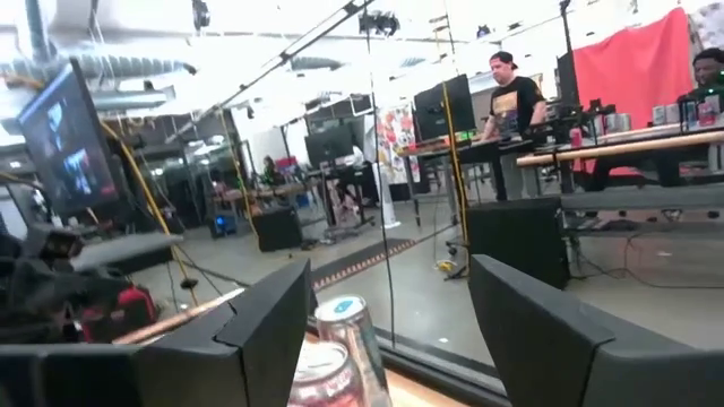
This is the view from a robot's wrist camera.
Nearer to camera: the surface at column 532, row 136, or the surface at column 162, row 250?
A: the surface at column 532, row 136
B: the surface at column 162, row 250
B: the surface at column 162, row 250
distance camera the surface at column 22, row 91
A: 3.63 metres
B: 2.06 metres
A: 3.63 metres
The surface at column 17, row 101 is how far from the camera?
A: 3.62 metres
B: 7.34 metres
A: 3.62 metres
